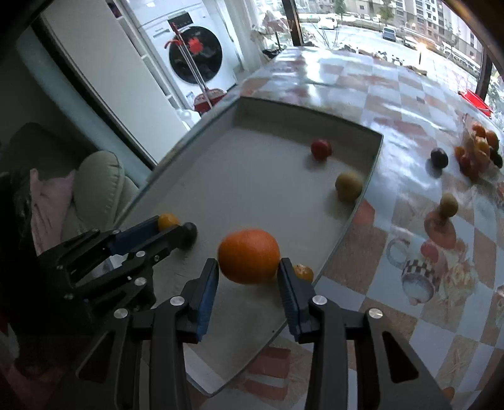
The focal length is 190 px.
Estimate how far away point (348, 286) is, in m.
0.139
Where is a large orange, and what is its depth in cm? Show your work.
Position in the image: (249, 256)
Edge pixels: (218, 261), (280, 252)
Apparent size = √((280 − 218)² + (261 − 252)²) = 63 px
True size ≈ 3.7 cm
Depth = focal length × true size / apparent size = 190 × 3.7 / 63 = 11.2 cm
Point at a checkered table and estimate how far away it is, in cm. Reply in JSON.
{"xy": [409, 240], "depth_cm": 13.6}
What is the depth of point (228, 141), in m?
0.256
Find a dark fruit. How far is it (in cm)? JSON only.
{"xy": [190, 235], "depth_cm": 18.0}
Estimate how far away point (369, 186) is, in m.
0.173
